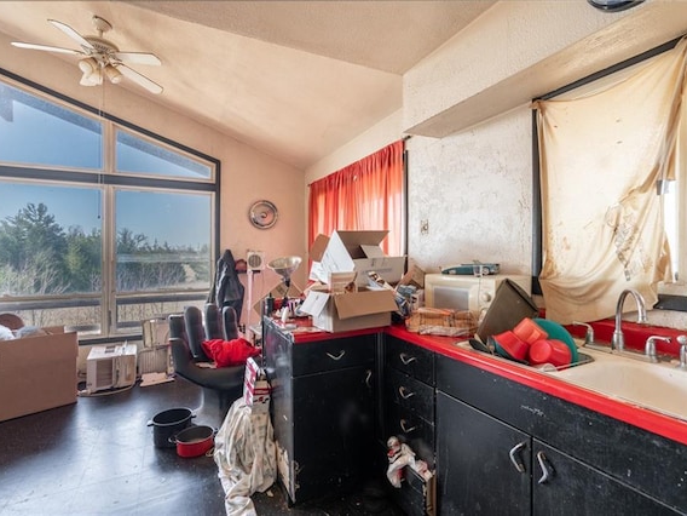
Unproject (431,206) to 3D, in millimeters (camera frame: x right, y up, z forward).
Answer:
(618, 361, 2387)

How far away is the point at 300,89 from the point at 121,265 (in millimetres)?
2925

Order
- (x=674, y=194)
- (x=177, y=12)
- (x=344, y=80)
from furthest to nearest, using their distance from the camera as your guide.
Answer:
(x=344, y=80) → (x=177, y=12) → (x=674, y=194)

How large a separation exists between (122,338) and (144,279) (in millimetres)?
699

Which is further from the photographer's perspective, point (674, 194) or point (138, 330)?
point (138, 330)

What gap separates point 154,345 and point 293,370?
112 inches

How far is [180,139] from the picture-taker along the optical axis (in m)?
4.29

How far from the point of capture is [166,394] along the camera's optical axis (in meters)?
3.32

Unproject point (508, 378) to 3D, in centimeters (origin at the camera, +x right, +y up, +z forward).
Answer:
(57, -41, 116)

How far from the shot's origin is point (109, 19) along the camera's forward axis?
2729 mm

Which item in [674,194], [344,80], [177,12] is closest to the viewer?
[674,194]

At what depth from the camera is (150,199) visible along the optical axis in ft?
13.7

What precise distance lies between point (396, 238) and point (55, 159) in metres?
3.76

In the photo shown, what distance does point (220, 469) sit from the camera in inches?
80.1

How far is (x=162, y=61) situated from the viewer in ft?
10.2

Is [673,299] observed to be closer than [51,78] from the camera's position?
Yes

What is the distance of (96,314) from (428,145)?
393 cm

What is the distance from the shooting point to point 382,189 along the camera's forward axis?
2.93 meters

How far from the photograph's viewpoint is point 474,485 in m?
1.29

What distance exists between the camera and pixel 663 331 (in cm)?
124

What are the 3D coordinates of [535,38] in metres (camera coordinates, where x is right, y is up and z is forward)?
(0.75, 0.86, 1.32)

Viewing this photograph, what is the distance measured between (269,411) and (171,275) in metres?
2.82

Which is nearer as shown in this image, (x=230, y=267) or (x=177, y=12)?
(x=177, y=12)
